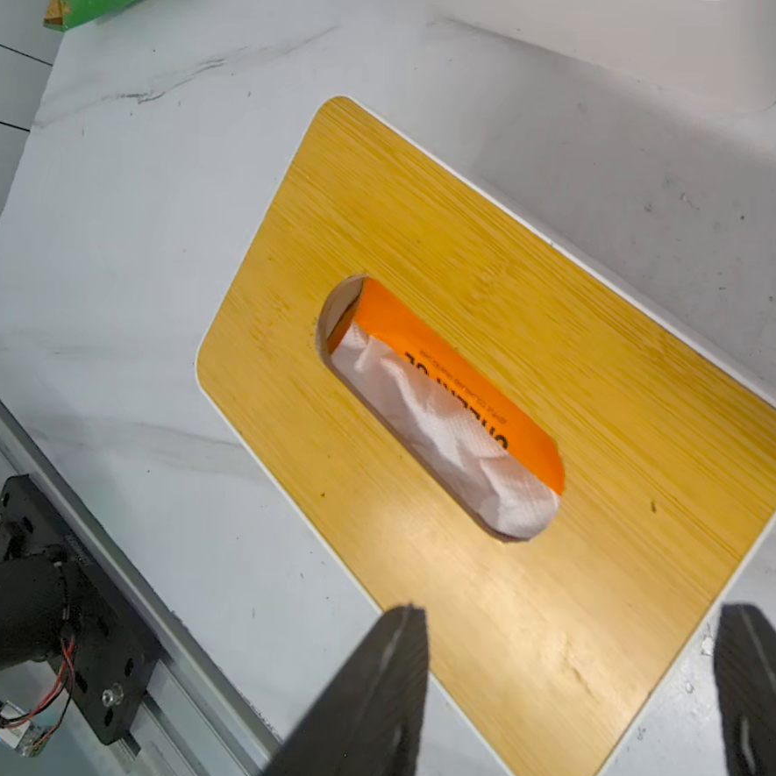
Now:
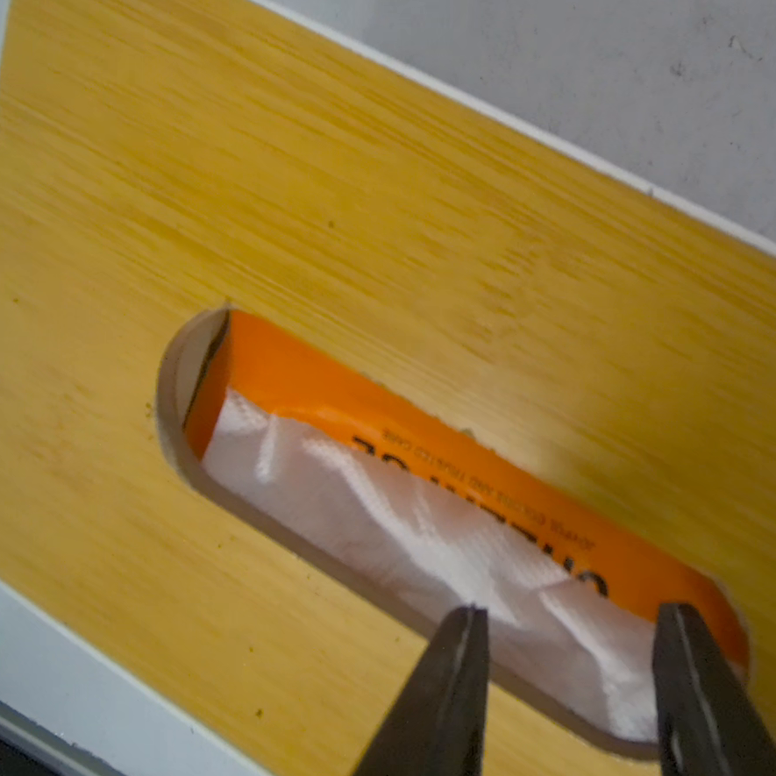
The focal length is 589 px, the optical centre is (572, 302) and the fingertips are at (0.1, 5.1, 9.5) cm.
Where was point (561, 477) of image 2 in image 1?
[494, 377]
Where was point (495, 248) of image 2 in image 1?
[485, 261]
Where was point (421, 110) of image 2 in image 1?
[466, 197]
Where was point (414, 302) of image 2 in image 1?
[446, 282]
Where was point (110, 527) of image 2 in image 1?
[275, 383]
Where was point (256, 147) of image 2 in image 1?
[394, 204]
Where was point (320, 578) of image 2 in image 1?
[373, 420]
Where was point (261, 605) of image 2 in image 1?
[336, 433]
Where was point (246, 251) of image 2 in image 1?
[379, 249]
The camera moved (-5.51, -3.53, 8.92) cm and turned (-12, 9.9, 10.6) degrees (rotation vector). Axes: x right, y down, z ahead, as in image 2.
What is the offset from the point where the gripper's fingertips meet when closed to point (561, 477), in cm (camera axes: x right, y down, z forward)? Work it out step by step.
Match in image 1: (494, 377)
Lens distortion: small
Without the rotation = (494, 377) rotated by (12, -9.9, -10.6) degrees = (392, 277)
Disparity in y = 277 - 477 = -200 px
Pixels from centre = 277 - 302 = -25 px
Depth = (focal length · move down - pixels from centre · move ahead) / disparity = (589 · (-3.53) - (-25) · 8.92) / (-200) = (-2079.17 - (-223)) / (-200) = -1856.17 / (-200) = 9.3 cm
Right of the camera ≈ -0.2 cm
Down from the camera ≈ 2.6 cm
From the fingertips = (right, down, depth) - fingertips = (-0.2, 2.6, 9.3) - (0.1, 5.1, 9.5) = (-0.3, -2.5, -0.2) cm
Between the fingers? no
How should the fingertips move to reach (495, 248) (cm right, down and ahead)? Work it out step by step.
Match in image 1: (485, 261)
Lens distortion: small
Without the rotation = (485, 261) rotated by (12, -9.9, -10.6) degrees = (354, 157)
Disparity in x = 354 - 495 = -141 px
Pixels from centre = 354 - 572 = -218 px
Depth = (focal length · move right - pixels from centre · move ahead) / disparity = (589 · (-5.51) - (-218) · 8.92) / (-141) = (-3245.39 - (-1944.56)) / (-141) = -1300.83 / (-141) = 9.2 cm
Right of the camera = (x - centre x) · depth / focal length = (495 - 572) · 9.2 / 589 = -1.2 cm
Down from the camera = (y - centre y) · depth / focal length = (248 - 302) · 9.2 / 589 = -0.8 cm
From the fingertips = (right, down, depth) - fingertips = (-1.2, -0.8, 9.2) - (0.1, 5.1, 9.5) = (-1.3, -5.9, -0.3) cm
Between the fingers? no
